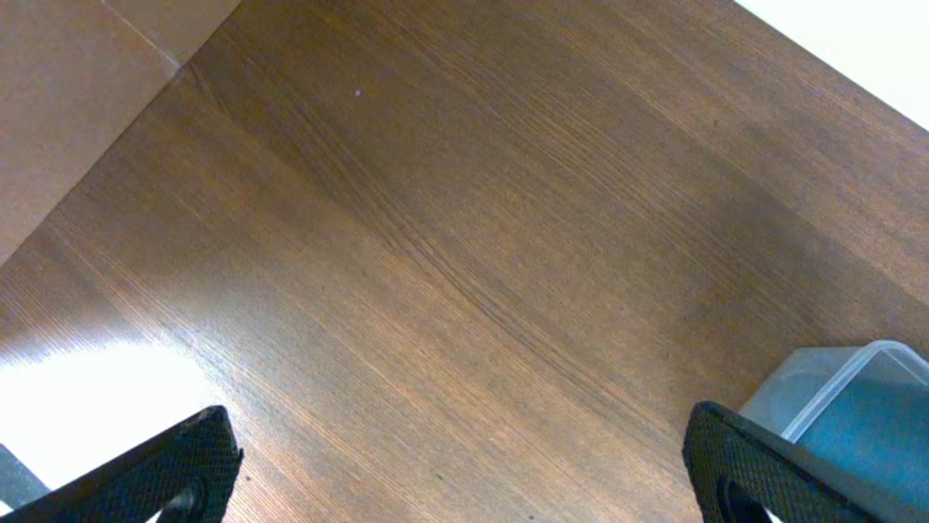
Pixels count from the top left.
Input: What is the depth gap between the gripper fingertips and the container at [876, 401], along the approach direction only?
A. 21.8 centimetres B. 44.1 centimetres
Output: A.
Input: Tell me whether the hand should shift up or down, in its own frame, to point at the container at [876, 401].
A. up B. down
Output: B.
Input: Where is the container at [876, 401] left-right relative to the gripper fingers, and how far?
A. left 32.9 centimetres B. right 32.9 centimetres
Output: B.
